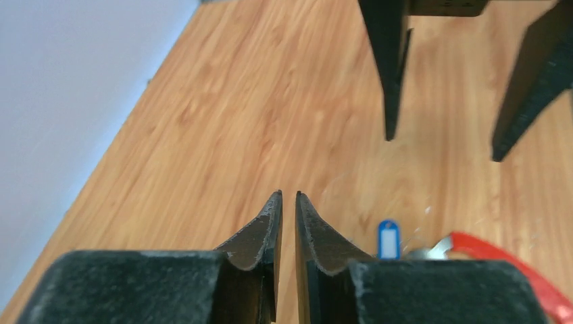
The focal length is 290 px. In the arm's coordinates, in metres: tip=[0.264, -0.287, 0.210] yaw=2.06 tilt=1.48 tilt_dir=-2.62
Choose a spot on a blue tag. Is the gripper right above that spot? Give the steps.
Blue tag: pixel (388, 231)
Where the gripper would land: (356, 280)
Gap right in the image: about 0.041 m
Gap up in the image: about 0.046 m
Image right, in the arm's axes = (cos(yaw), sin(yaw)) = (cos(2.06), sin(2.06)) = (-0.470, 0.883)
Image up, in the arm's axes = (-sin(yaw), cos(yaw)) = (-0.883, -0.470)
Move = gap right * image right + gap up * image up = 0.041 * (-0.470, 0.883) + 0.046 * (-0.883, -0.470) = (-0.060, 0.015) m
Target = tip + move = (0.264, -0.287) + (-0.060, 0.015) = (0.204, -0.272) m
Length of the move = sqrt((-0.060)^2 + 0.015^2) = 0.062 m
Lined up (within 0.02 m)? 0.062 >= 0.02, so no
